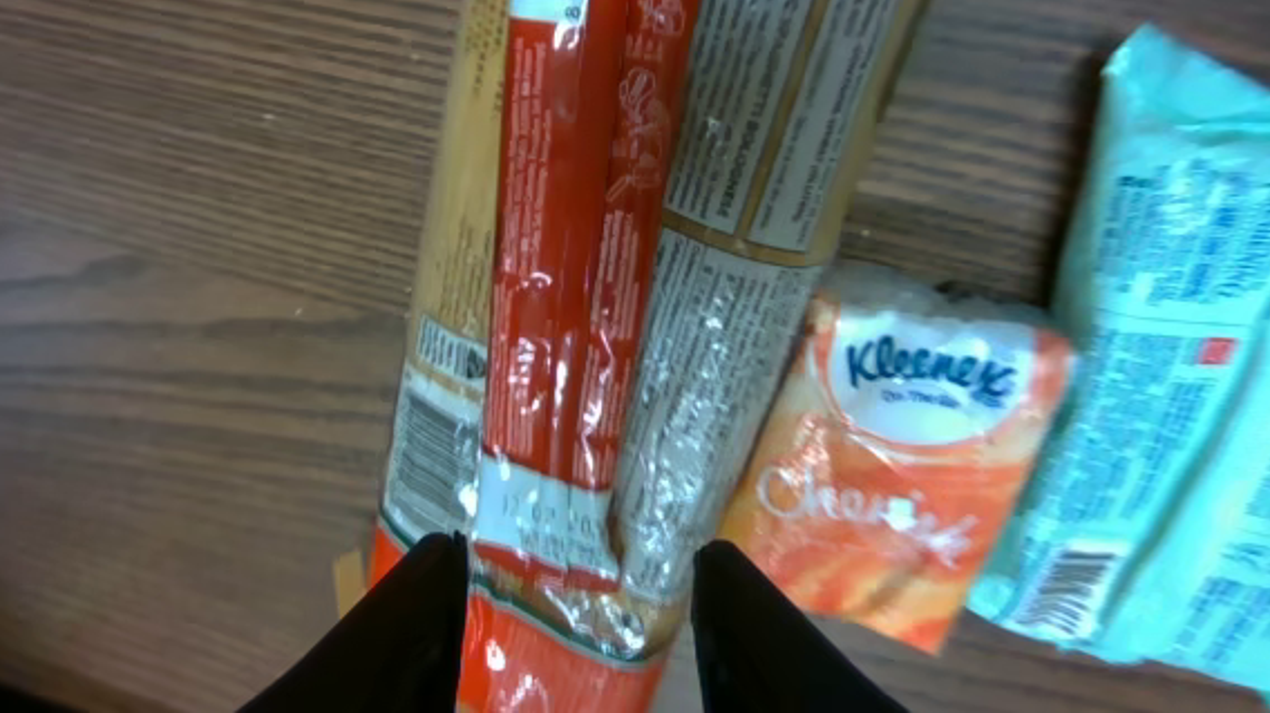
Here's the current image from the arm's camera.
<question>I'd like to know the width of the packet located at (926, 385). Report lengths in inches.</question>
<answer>approx. 1.9 in</answer>
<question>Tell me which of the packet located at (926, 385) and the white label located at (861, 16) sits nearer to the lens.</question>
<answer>the white label</answer>
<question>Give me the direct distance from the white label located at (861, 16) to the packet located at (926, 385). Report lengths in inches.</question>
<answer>approx. 2.6 in</answer>
